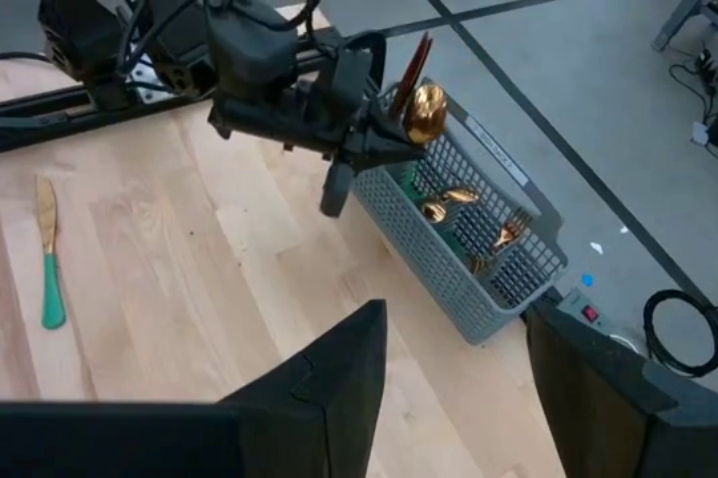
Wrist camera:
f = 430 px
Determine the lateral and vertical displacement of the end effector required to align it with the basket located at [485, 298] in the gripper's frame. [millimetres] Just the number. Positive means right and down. [60, 159]
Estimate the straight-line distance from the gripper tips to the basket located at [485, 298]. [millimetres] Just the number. 351
